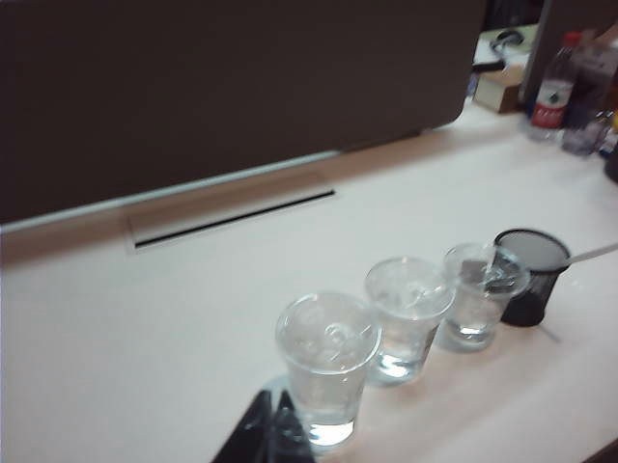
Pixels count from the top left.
- larger camera distance point (372, 244) or the large coffee cup @ (326, 371): point (372, 244)
- nearer of point (255, 59) and point (114, 285): point (114, 285)
- range offset point (381, 52) behind point (268, 263): 7 inches
- point (557, 140) camera range: 41 inches
- camera depth of point (215, 86): 30 inches
- the large coffee cup @ (326, 371) distance from point (381, 52): 28 inches
